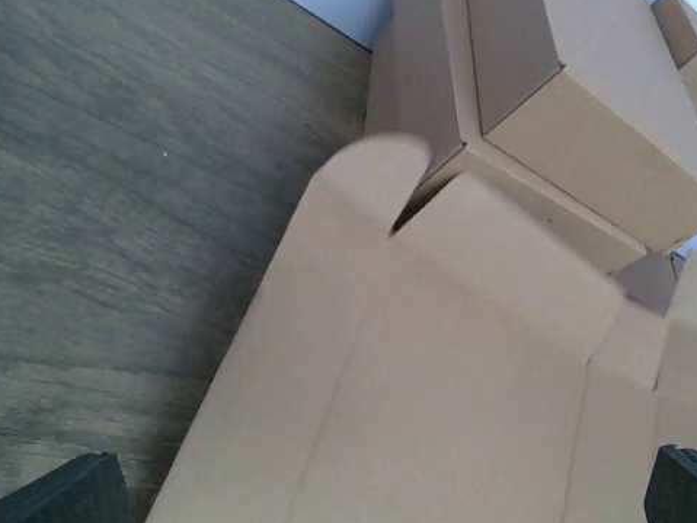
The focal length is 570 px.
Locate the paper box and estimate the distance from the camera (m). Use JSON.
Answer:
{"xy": [435, 418], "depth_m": 0.304}

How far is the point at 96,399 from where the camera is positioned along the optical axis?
0.889ft

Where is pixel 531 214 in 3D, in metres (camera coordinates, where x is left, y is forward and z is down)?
(-0.120, 0.369, -0.031)

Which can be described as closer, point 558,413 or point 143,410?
point 143,410

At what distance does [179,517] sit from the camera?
0.706 feet

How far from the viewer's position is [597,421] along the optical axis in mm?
361

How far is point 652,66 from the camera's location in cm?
40.9

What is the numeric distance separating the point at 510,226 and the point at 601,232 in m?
0.085

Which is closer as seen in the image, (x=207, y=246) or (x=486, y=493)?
(x=486, y=493)

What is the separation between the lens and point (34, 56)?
34.4 cm

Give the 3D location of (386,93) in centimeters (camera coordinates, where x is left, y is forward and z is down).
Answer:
(-3.1, 46.5, -13.6)

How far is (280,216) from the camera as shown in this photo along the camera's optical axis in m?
0.389

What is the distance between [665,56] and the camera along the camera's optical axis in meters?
0.452

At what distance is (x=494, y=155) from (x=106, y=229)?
22.2cm

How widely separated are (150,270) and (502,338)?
0.700 feet

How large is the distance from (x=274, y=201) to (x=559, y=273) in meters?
0.195

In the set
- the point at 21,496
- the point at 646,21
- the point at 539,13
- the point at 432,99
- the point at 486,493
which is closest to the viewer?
the point at 21,496

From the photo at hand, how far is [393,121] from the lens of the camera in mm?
430
